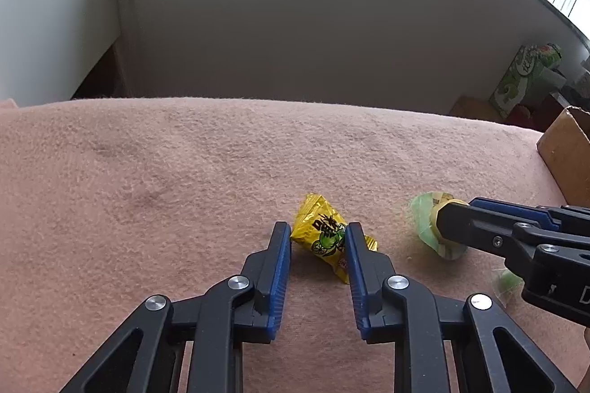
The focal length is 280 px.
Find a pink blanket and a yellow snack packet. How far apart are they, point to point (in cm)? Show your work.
Pink blanket: at (97, 206), depth ≈ 11.4 cm
Yellow snack packet: at (319, 226), depth ≈ 12.3 cm
Offset across the image ≈ 12.1 cm
Depth offset = 12.3 - 11.4 = 0.9 cm
Straight-line distance = √(offset across the image² + depth offset²) = √(12.1² + 0.9²) = 12.1 cm
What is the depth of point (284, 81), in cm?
66.5
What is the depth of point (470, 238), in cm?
11.1
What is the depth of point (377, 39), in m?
0.609
